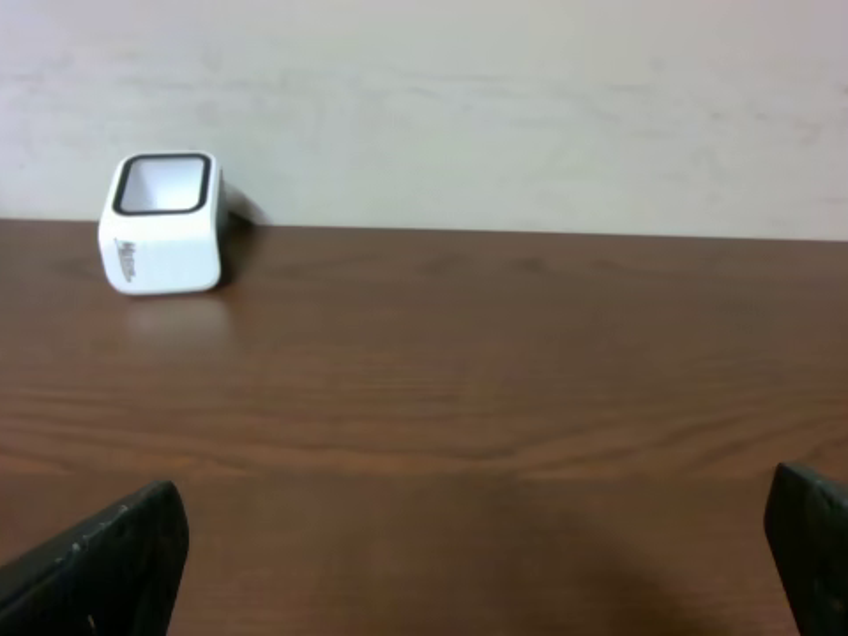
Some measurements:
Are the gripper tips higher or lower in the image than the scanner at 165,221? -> The gripper tips are lower in the image.
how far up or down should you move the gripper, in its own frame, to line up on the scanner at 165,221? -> You'd move 4.9 cm down.
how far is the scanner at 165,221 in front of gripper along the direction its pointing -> Something like 36.8 cm.
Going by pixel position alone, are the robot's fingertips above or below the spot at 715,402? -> In the photo, the robot's fingertips are below the spot at 715,402.
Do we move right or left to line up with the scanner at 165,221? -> Left for the scanner at 165,221.
